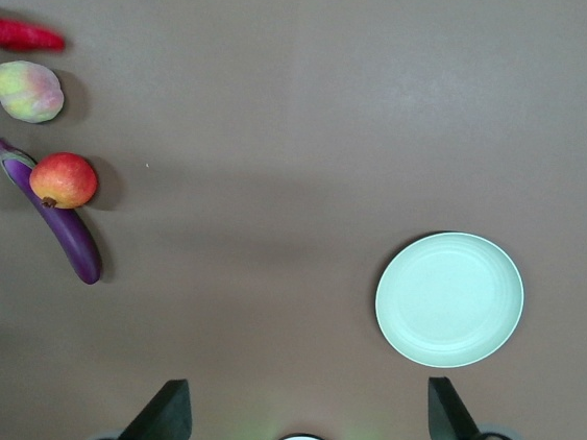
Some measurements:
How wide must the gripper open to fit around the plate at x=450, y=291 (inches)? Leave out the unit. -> 8.8
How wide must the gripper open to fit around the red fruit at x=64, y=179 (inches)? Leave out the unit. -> 3.1
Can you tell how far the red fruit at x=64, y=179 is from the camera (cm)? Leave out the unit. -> 55.7
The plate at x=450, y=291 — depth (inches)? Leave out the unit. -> 24.8
